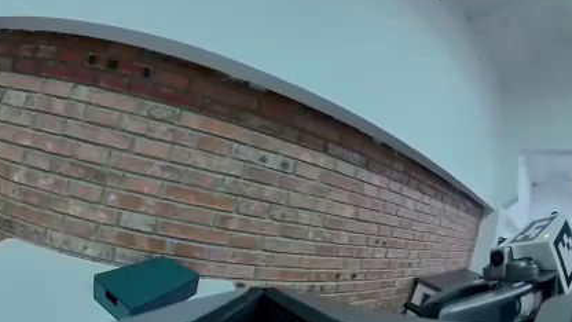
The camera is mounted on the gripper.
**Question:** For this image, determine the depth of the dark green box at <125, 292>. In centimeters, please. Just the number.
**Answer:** 37.8

